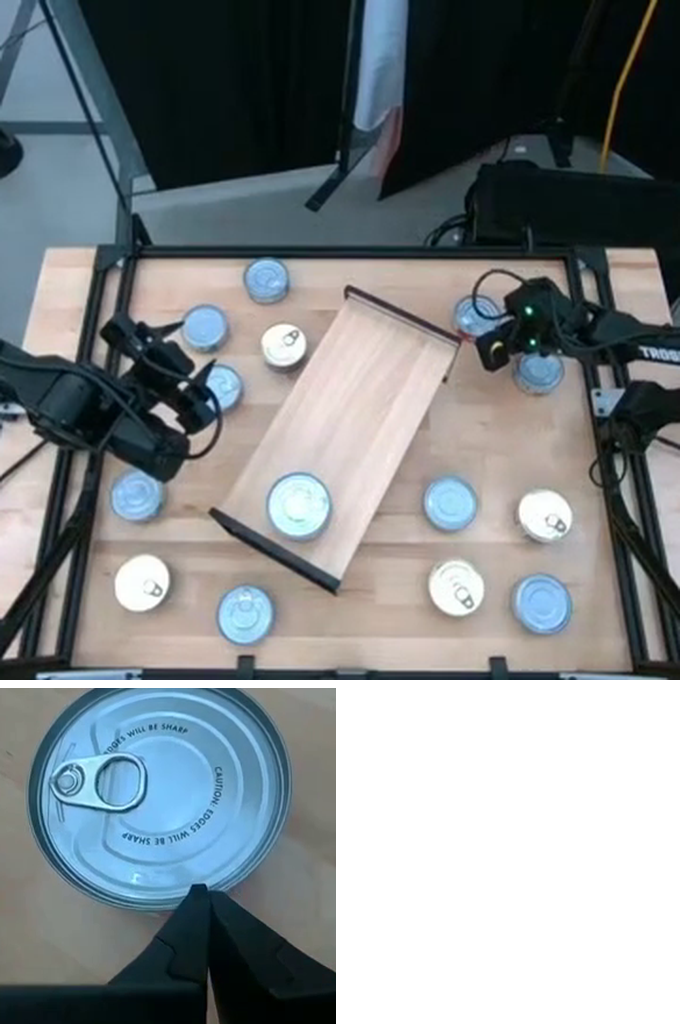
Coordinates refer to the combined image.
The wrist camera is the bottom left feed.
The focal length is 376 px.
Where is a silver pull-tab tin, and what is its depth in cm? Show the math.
Position in the image: (158, 787)
Endpoints: (32, 831), (283, 745)
Size in the image = sqrt((283 - 32)**2 + (831 - 745)**2) = 265 px
Real size ~ 8.5 cm
Distance from the camera = focal length * real size / size in the image = 376 * 8.5 / 265 = 12.1 cm
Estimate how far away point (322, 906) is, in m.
0.14
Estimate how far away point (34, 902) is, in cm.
14.4
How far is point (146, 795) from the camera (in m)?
0.12
